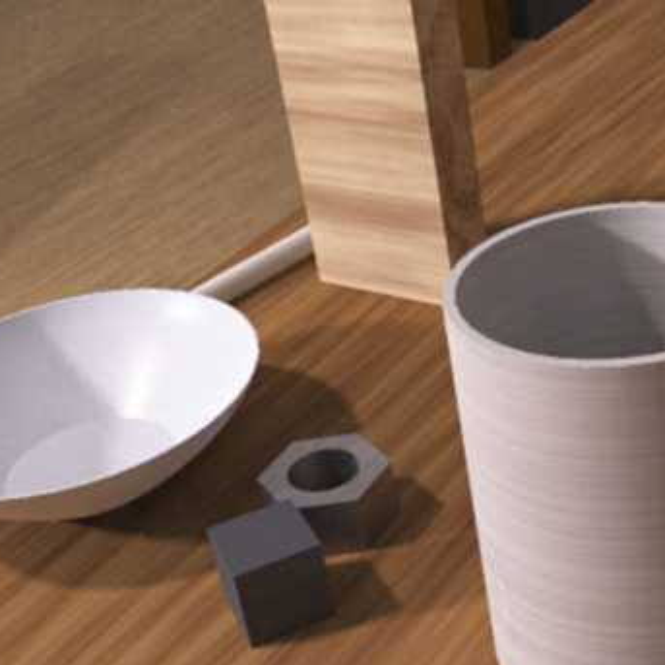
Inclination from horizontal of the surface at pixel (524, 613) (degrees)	90°
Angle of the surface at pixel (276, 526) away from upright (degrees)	90°
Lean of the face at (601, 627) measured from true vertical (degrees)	0°
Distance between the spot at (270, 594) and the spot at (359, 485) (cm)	5.1 cm
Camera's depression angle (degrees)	28°
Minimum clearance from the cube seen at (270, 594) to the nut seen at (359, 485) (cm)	0.4 cm
